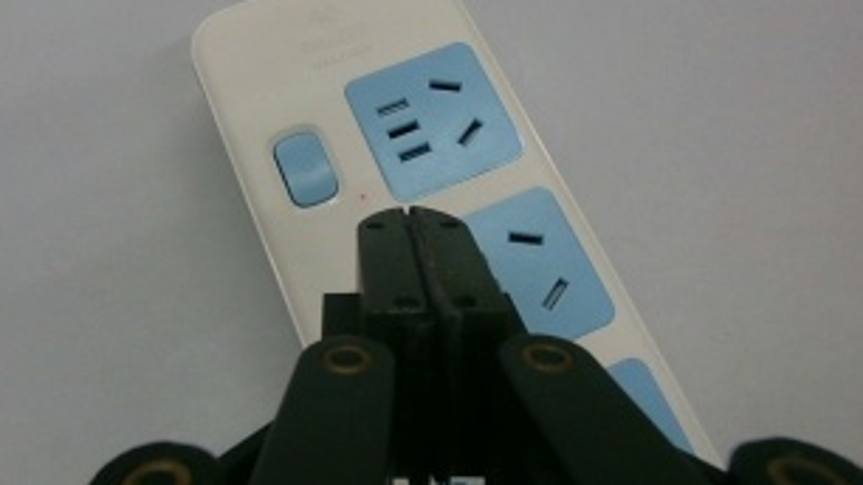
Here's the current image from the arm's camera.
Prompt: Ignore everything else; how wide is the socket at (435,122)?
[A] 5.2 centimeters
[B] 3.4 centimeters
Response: [B] 3.4 centimeters

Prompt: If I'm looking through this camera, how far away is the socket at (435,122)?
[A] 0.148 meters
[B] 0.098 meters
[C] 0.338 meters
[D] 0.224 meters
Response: [A] 0.148 meters

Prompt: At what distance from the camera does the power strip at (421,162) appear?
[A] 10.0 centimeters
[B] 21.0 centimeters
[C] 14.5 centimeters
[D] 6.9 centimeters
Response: [C] 14.5 centimeters

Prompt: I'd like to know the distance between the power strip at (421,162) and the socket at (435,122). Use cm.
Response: 1.1 centimeters

